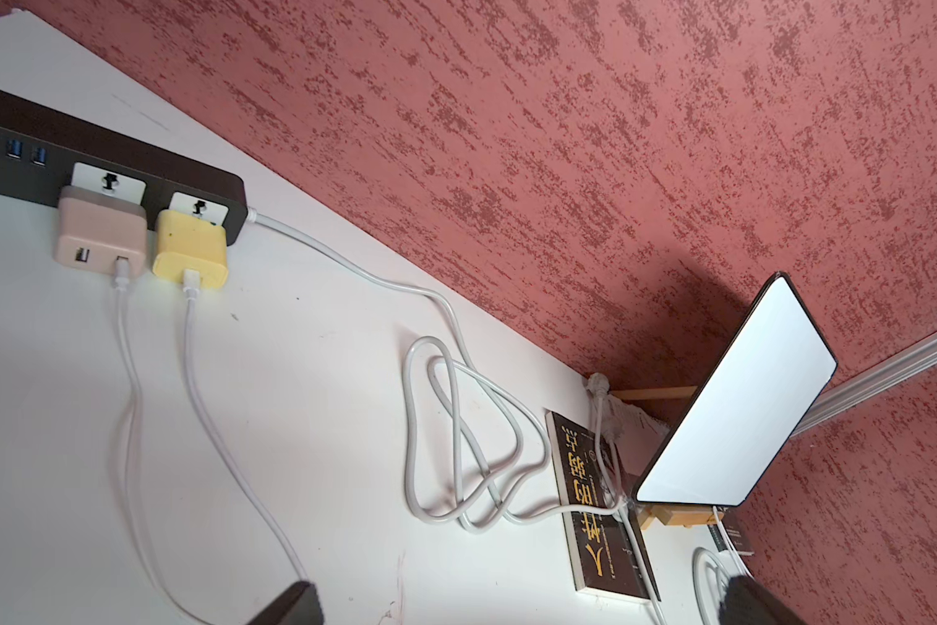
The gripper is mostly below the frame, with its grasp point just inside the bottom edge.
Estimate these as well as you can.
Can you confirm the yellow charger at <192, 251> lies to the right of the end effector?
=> nope
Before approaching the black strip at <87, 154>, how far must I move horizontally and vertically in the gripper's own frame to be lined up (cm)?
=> 27.2 centimetres to the left, then 7.9 centimetres up
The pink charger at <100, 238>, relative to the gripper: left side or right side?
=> left
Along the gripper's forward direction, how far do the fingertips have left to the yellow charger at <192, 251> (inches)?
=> 9.4 inches
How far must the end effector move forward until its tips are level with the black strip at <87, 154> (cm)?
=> 22.5 centimetres
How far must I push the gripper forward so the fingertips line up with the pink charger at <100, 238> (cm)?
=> 20.3 centimetres
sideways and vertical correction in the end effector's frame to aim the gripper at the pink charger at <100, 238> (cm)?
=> 26.4 centimetres to the left, then 3.5 centimetres up
